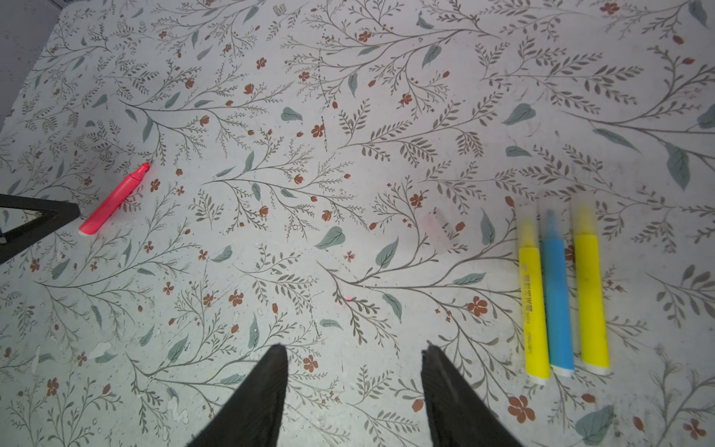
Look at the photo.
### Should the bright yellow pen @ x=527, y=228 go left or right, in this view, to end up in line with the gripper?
left

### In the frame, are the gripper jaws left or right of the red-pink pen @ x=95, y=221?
right

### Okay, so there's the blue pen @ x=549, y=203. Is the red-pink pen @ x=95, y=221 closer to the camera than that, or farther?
farther

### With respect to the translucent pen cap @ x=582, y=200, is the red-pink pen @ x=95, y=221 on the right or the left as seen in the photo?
left

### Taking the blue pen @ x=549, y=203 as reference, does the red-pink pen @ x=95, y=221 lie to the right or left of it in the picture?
left

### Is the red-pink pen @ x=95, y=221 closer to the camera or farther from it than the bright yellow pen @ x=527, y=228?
farther

